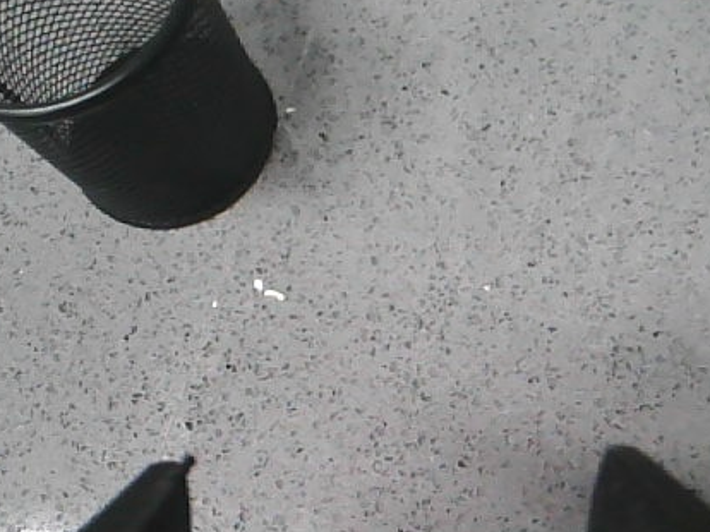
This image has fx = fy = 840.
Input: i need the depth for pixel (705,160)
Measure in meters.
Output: I'd say 0.296 meters.
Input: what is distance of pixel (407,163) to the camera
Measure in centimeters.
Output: It's about 31.5 centimeters away.
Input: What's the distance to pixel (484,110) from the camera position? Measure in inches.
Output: Pixel (484,110) sits about 12.5 inches away.
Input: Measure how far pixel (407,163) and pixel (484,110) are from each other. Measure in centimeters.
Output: They're about 3.6 centimeters apart.
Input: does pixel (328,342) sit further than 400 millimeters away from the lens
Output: No.
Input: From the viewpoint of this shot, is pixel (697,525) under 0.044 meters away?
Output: No.
